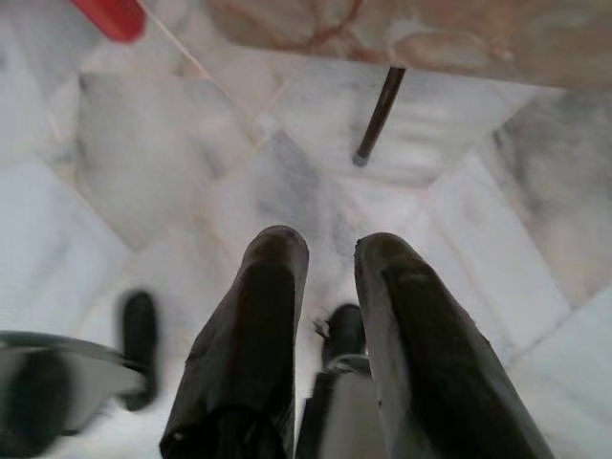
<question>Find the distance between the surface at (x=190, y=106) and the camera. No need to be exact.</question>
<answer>27 in</answer>
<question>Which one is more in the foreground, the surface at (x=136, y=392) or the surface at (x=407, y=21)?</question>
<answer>The surface at (x=407, y=21)</answer>
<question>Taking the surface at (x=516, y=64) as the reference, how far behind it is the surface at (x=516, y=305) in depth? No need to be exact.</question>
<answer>11 in</answer>
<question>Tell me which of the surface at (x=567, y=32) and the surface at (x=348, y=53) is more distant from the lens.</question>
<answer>The surface at (x=348, y=53)</answer>
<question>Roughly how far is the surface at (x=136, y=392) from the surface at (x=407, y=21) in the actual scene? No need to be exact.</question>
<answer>27 in</answer>
